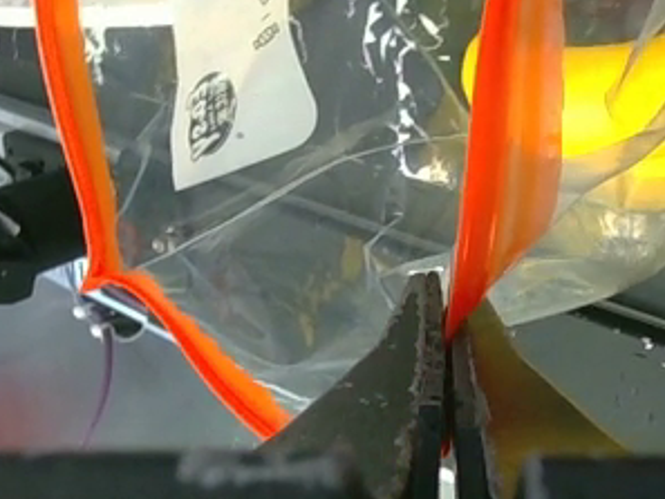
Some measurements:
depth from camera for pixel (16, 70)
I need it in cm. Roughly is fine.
It's roughly 66 cm from the lens.
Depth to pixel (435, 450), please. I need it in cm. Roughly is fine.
The depth is 8 cm.
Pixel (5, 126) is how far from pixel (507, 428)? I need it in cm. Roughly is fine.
My estimate is 67 cm.
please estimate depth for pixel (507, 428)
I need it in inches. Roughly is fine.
The depth is 3 in.
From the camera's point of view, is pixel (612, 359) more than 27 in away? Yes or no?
no
